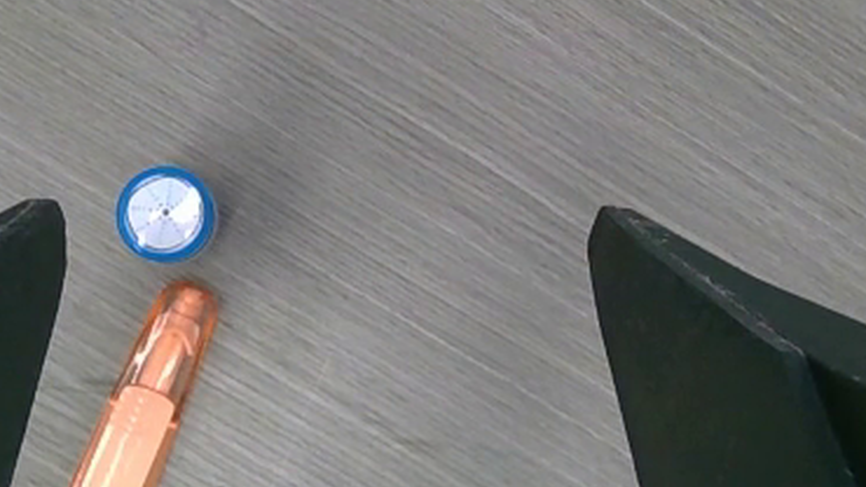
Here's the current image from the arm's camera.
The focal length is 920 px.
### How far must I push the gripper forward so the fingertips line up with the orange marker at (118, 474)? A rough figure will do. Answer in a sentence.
For the fingertips to be even with the orange marker at (118, 474), the arm must advance 0.02 meters.

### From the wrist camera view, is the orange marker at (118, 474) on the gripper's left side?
yes

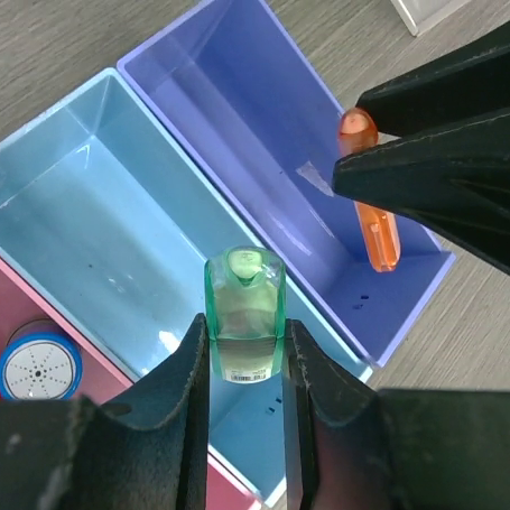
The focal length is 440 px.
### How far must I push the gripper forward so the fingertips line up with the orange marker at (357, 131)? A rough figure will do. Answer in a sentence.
For the fingertips to be even with the orange marker at (357, 131), the arm must advance 0.04 meters.

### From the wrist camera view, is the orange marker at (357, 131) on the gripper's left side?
no

